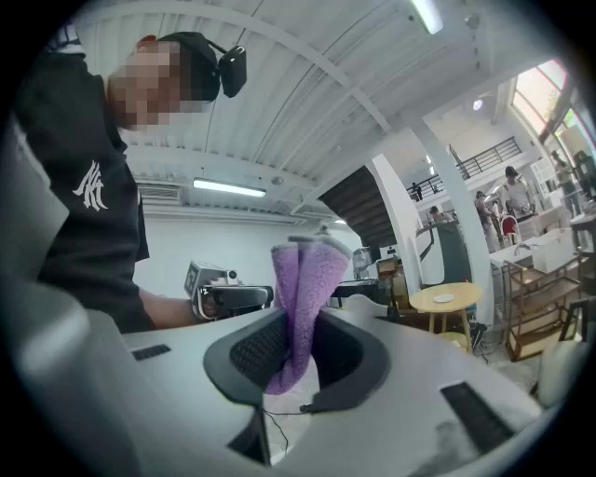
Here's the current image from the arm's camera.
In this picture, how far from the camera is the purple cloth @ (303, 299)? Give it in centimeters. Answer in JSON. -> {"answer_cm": 9.1}
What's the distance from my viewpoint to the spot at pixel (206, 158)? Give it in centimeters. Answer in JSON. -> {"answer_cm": 172.9}
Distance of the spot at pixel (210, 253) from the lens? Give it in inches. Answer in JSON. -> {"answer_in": 119.3}
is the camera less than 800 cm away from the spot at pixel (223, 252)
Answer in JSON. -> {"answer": true}
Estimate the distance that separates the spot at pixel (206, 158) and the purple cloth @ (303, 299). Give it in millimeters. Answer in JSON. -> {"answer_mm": 2464}
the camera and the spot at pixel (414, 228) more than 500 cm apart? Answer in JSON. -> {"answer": false}
